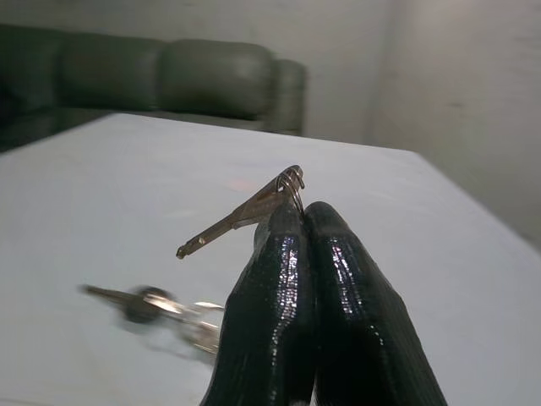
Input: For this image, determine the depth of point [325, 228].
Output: 7.8 cm
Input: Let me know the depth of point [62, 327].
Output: 22.9 cm
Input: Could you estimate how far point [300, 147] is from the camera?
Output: 85.1 cm
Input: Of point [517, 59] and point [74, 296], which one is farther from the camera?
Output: Point [517, 59]
